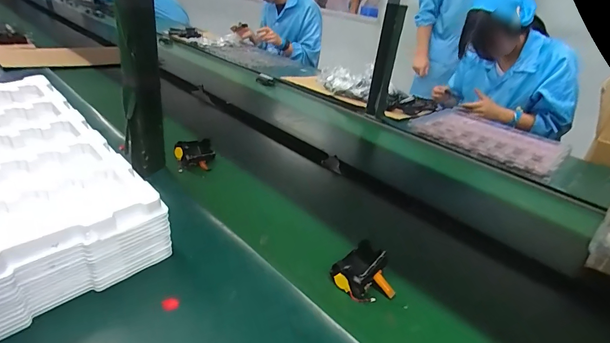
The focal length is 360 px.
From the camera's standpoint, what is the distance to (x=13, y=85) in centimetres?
61.6

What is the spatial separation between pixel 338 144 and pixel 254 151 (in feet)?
1.29

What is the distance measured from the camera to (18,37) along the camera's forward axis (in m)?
1.47

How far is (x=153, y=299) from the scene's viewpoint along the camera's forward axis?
0.41 metres

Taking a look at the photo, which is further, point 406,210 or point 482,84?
point 482,84

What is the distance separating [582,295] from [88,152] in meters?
0.73

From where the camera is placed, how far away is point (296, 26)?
1.80 meters

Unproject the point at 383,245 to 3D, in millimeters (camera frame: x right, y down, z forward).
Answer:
(151, 141, 685)

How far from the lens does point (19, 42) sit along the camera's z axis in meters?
1.46

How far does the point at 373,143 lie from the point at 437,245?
0.48 m

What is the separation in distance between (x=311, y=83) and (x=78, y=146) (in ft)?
3.08

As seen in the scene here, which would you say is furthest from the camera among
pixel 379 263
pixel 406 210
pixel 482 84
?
pixel 482 84

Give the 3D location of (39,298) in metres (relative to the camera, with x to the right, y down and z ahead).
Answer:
(-0.276, 0.133, 0.373)

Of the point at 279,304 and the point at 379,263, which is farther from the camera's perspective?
the point at 379,263

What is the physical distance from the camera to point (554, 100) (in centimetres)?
113.6

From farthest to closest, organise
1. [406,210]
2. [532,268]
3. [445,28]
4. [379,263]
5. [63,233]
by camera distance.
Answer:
[445,28]
[406,210]
[532,268]
[379,263]
[63,233]

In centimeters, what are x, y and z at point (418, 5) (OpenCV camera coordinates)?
(53.7, -78.5, 169.6)

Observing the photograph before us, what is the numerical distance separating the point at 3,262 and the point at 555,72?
1370mm

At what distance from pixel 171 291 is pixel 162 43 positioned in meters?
1.82

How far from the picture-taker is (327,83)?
1230 millimetres

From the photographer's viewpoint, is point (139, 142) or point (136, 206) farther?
point (139, 142)

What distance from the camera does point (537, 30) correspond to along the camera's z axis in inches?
44.67

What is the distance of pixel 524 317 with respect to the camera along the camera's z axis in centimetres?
54.8
